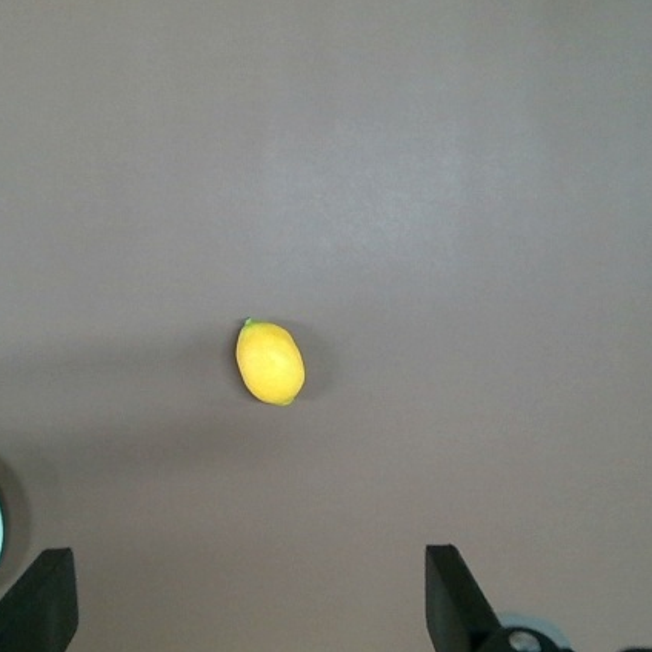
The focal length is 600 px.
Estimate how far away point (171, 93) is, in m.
0.578
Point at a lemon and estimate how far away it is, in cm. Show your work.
Location: (268, 357)
Edge pixels: (263, 402), (277, 325)
Size in the image = √((277 - 263)² + (402 - 325)²) = 78 px
Actual size ≈ 7.8 cm
Depth = focal length × actual size / size in the image = 600 × 7.8 / 78 = 60.0 cm
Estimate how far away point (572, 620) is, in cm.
66.6
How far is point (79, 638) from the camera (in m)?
0.663
